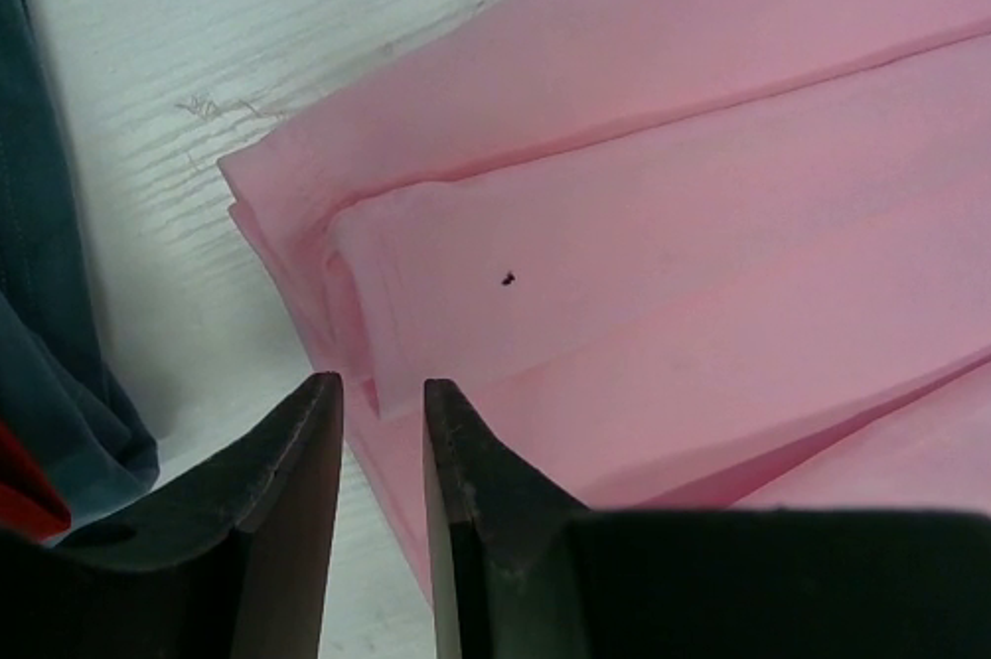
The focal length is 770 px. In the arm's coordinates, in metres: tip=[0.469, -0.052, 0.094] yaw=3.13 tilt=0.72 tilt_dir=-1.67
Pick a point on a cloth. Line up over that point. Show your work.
Cloth: pixel (701, 204)
Spot straight below the gripper: (375, 337)
Offset right in the picture ~ 0.090 m
Offset up in the picture ~ 0.034 m
Picture right, in the arm's axes = (cos(yaw), sin(yaw)) = (cos(3.13), sin(3.13)) = (-1.000, 0.012)
Picture up, in the arm's axes = (-sin(yaw), cos(yaw)) = (-0.012, -1.000)
Move = offset right * picture right + offset up * picture up = 0.090 * (-1.000, 0.012) + 0.034 * (-0.012, -1.000) = (-0.090, -0.033) m
Goal = tip + move = (0.469, -0.052) + (-0.090, -0.033) = (0.379, -0.085) m
Distance to move = sqrt((-0.090)**2 + (-0.033)**2) = 0.096 m
Lined up before moving (within 0.02 m)? 0.096 >= 0.02, so no
